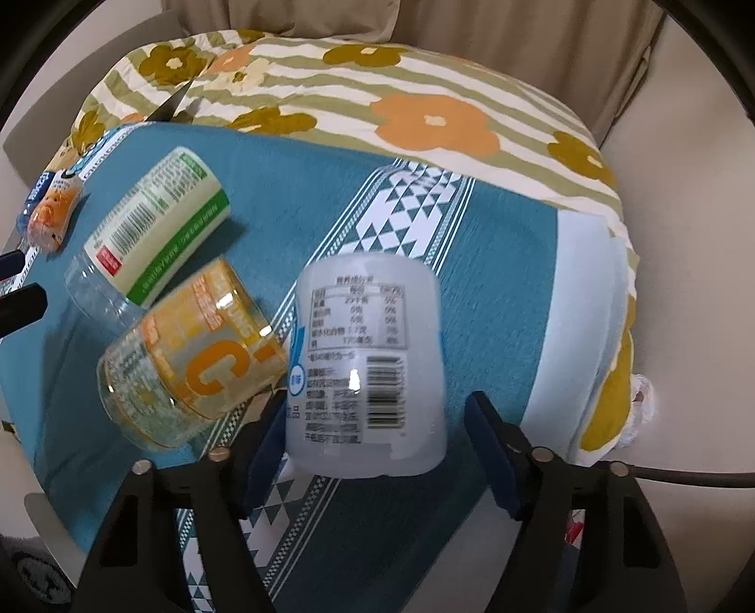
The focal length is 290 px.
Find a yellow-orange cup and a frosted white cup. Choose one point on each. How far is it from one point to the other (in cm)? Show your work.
Yellow-orange cup: pixel (189, 363), depth ≈ 8.5 cm
Frosted white cup: pixel (368, 363), depth ≈ 8.5 cm
Gap in the image plane ≈ 6.3 cm
Depth gap = 8.5 - 8.5 = 0.0 cm
Distance = sqrt(gap in the image plane^2 + depth gap^2) = sqrt(6.3^2 + 0.0^2) = 6.3 cm
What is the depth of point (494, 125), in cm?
51.0
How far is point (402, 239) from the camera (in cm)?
17.1
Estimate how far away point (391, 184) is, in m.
0.186
